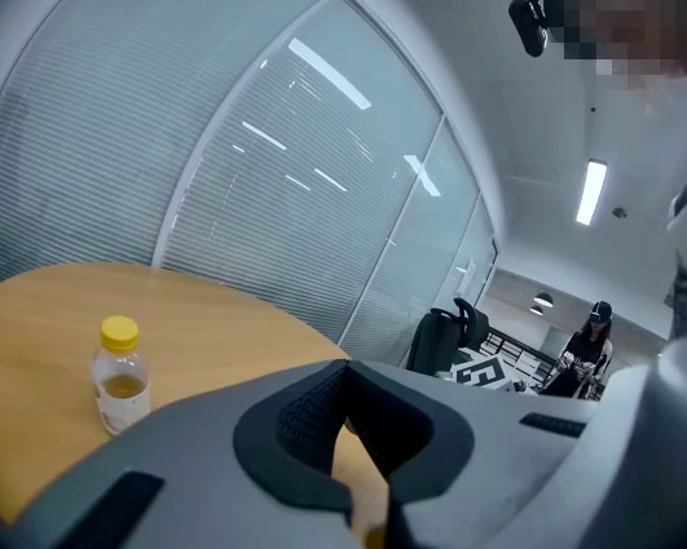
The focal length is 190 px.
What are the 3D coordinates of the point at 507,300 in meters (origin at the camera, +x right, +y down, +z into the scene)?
(3.604, 0.605, 3.525)

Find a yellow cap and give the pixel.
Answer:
[119,333]

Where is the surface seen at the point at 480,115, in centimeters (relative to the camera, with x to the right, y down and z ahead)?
(148.1, -171.7, 146.6)

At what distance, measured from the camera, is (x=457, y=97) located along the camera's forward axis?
1.197 m

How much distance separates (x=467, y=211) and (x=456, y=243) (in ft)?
1.290

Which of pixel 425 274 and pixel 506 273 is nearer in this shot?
pixel 425 274

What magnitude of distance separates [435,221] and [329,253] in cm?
105.2

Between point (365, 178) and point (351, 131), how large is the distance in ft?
0.892

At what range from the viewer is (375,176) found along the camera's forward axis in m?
1.060

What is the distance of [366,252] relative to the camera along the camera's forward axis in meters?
1.233

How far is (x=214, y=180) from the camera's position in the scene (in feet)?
2.116

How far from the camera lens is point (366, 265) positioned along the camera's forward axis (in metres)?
1.270

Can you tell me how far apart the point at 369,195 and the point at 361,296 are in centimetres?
66.9

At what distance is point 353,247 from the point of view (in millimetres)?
1159

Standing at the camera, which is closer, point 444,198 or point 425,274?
point 444,198

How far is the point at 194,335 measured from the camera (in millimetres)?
418

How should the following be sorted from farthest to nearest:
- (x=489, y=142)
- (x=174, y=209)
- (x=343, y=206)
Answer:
(x=489, y=142)
(x=343, y=206)
(x=174, y=209)

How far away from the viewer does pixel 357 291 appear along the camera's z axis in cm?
131.1
